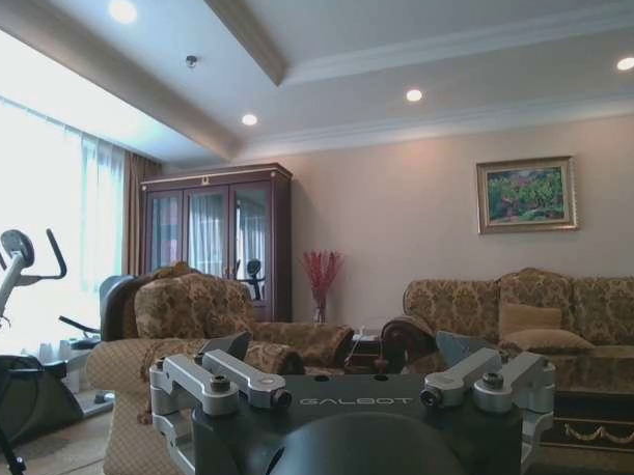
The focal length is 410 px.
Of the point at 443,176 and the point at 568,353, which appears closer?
the point at 568,353

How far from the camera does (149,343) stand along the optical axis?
1.660 m

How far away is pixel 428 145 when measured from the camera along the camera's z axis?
11.987ft

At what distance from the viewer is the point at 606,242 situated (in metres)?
3.142

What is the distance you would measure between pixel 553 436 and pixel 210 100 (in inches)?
124.09

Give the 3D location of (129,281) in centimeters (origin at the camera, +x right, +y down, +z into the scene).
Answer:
(-83.0, 19.5, 180.1)

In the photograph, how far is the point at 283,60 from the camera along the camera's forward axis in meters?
2.989

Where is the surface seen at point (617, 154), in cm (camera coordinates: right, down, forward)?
(238.5, -66.3, 319.6)

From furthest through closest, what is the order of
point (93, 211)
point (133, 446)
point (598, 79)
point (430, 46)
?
point (93, 211) > point (598, 79) > point (430, 46) > point (133, 446)

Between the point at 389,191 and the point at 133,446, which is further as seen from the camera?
the point at 389,191

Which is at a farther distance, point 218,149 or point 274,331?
point 218,149

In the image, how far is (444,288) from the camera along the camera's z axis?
10.546 ft

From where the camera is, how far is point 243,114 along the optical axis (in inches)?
141.76

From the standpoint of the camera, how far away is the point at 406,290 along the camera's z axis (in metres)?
3.343

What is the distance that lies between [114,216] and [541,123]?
153.68 inches

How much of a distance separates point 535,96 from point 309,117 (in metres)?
1.895

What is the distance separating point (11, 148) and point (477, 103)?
3.663 meters

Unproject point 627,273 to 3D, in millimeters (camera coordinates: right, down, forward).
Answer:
(2382, 275, 3075)

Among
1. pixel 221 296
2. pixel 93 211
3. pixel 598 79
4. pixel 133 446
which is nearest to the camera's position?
pixel 133 446

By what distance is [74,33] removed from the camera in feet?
8.125

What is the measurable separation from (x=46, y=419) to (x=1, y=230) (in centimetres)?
143.4

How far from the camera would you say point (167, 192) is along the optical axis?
3.923 meters

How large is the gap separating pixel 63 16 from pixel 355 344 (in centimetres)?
268.5
